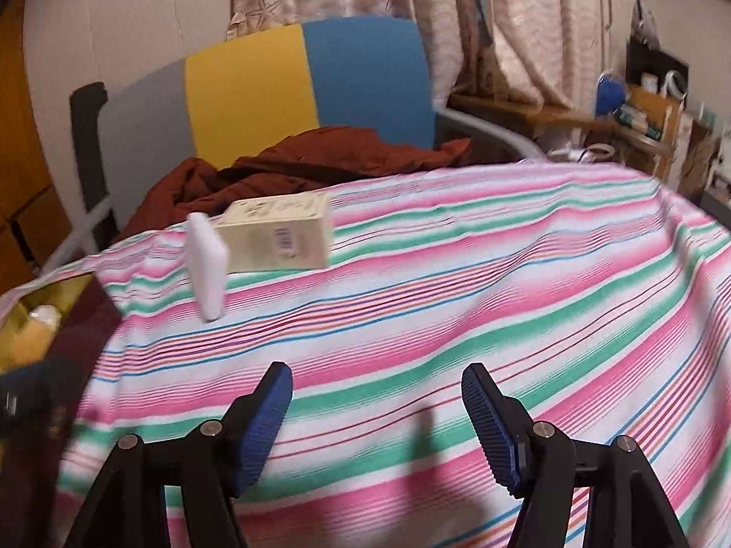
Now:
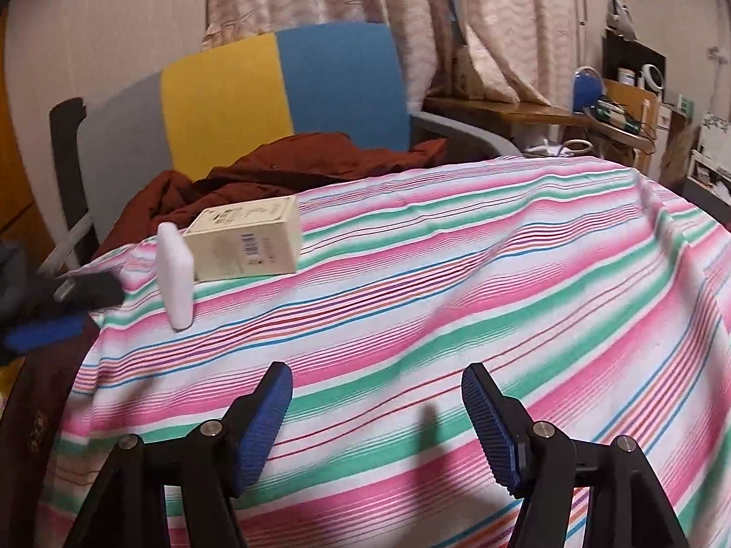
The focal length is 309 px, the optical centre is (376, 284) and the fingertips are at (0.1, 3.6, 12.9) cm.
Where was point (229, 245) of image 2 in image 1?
[263, 238]
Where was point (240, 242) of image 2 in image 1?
[274, 236]
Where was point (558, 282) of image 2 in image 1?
[580, 291]
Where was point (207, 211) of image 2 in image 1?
[238, 203]
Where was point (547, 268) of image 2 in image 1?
[570, 276]
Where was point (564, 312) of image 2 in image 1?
[584, 322]
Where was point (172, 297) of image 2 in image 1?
[204, 287]
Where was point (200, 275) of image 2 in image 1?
[233, 266]
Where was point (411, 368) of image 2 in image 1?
[442, 369]
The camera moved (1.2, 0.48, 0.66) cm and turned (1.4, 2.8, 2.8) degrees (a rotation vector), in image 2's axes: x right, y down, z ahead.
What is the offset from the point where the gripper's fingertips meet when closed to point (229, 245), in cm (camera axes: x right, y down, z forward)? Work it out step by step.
Match in image 1: (263, 238)
Lens distortion: too large to triangulate
Depth ≈ 22.4 cm
Right of the camera ≈ -11.7 cm
Down from the camera ≈ -3.1 cm
Offset = (right, down, depth) - fingertips = (-11.7, -3.1, 22.4) - (0.1, 3.6, 12.9) = (-11.8, -6.7, 9.5) cm
Would the fingertips close on that exact spot? no
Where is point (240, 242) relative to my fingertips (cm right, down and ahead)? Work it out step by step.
Match in image 1: (274, 236)
Lens distortion: too large to triangulate
Depth ≈ 22.4 cm
Right of the camera ≈ -10.7 cm
Down from the camera ≈ -3.3 cm
Offset = (right, down, depth) - fingertips = (-10.7, -3.3, 22.4) - (0.1, 3.6, 12.9) = (-10.8, -6.9, 9.5) cm
Would the fingertips close on that exact spot? no
